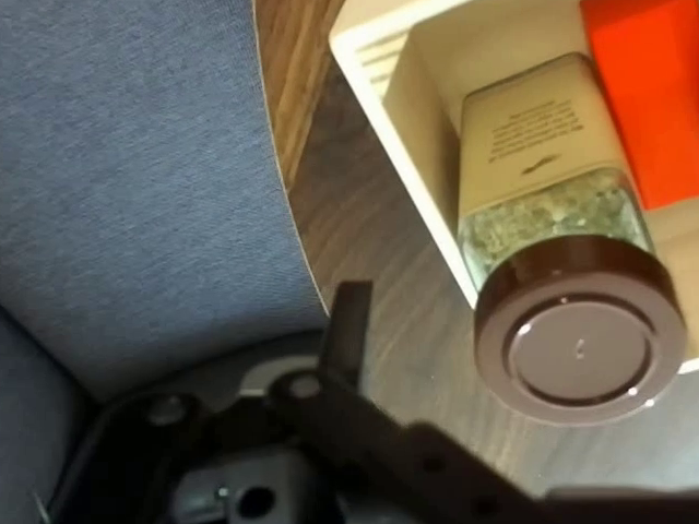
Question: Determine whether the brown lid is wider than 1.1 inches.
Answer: yes

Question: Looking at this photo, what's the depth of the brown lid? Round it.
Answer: Looks like 6 inches.

